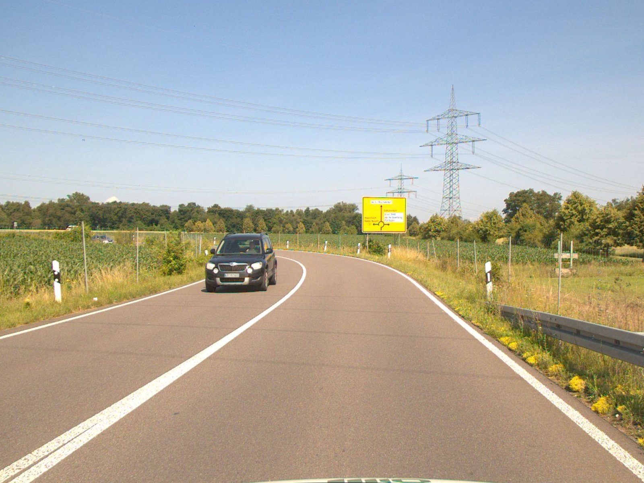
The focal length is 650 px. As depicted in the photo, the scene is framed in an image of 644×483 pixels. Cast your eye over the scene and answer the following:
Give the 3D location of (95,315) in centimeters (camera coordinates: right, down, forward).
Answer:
(-458, 143, 1332)

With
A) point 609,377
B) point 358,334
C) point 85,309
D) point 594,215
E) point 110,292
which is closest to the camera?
point 609,377

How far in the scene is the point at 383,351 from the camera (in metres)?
8.82

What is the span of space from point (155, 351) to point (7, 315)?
6.01m

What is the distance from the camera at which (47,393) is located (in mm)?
6511

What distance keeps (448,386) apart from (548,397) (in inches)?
40.2

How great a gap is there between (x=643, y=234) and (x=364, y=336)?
60600 mm

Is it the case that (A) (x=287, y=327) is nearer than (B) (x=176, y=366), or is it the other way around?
(B) (x=176, y=366)

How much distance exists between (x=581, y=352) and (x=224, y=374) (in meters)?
4.33

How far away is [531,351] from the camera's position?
8.56m

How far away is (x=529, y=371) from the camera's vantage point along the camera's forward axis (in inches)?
293

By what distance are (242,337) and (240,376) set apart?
2.98 metres

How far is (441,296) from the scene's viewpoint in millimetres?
16387

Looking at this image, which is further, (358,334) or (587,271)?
(587,271)

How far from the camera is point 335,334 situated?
33.9 feet

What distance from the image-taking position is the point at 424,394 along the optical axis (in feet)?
20.9

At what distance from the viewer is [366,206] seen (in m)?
49.5

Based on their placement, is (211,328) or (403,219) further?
(403,219)

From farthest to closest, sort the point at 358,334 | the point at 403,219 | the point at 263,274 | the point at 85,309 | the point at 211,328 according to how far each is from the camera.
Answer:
the point at 403,219 → the point at 263,274 → the point at 85,309 → the point at 211,328 → the point at 358,334

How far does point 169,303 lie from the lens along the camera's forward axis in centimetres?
1572

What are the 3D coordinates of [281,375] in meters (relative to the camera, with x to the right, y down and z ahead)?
(-0.45, 1.43, 7.31)

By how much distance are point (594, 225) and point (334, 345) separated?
7054cm

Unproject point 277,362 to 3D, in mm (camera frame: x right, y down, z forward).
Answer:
(-545, 1412, 7982)
